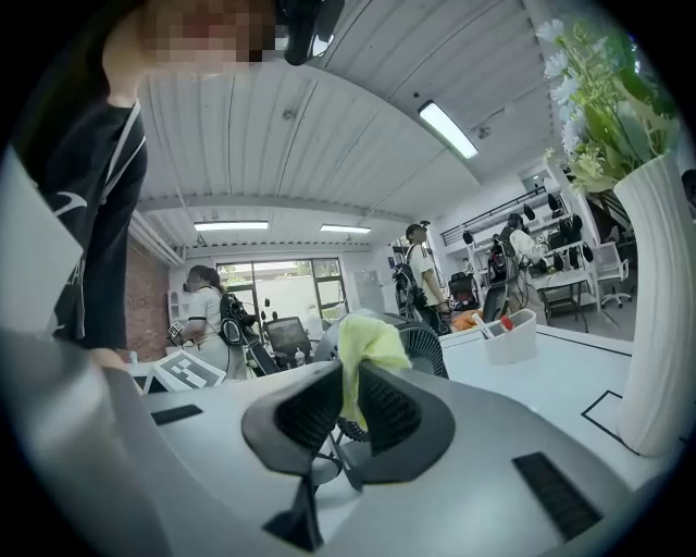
### What is the range offset of the spot at (467,193) behind the spot at (221,193)?
a: 149 cm b: 61 cm c: 95 cm
c

### For this image, determine the depth of the spot at (270,198).
a: 45 cm b: 133 cm c: 77 cm d: 229 cm
d

### Who's farther from the camera here, the spot at (457,282) or the spot at (280,279)?
a: the spot at (457,282) b: the spot at (280,279)
b

### distance camera the spot at (374,188)
a: 171 cm b: 267 cm c: 415 cm d: 647 cm
b

### What depth does the camera see the spot at (235,256) at?
a: 252 cm b: 360 cm
b

